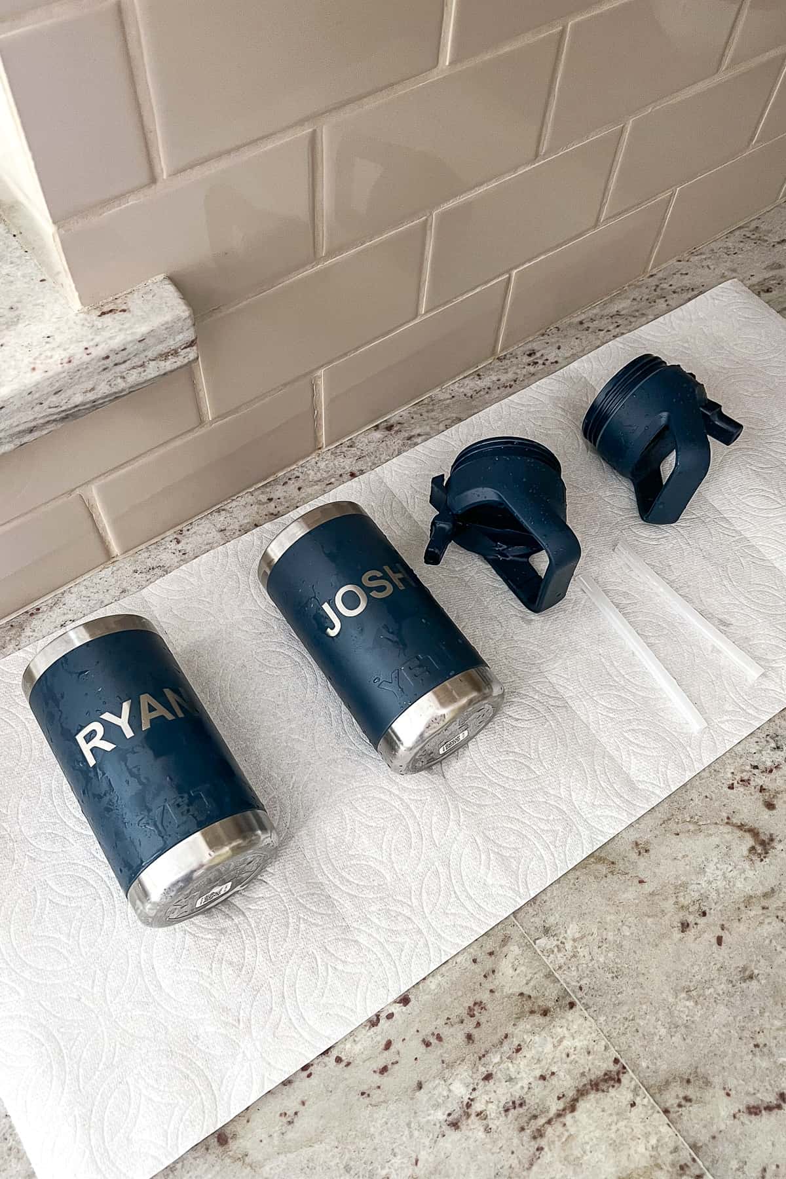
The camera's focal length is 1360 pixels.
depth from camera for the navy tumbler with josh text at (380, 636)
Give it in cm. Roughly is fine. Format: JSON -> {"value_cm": 63}
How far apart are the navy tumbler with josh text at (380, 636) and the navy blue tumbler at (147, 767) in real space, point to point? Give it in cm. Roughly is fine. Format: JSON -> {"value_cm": 12}
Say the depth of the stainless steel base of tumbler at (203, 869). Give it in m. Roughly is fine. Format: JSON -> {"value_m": 0.57}
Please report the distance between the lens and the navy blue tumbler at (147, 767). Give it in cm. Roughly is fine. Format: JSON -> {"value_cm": 58}
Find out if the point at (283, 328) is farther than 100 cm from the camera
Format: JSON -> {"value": false}
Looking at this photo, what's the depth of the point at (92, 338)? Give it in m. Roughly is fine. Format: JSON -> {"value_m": 0.59}
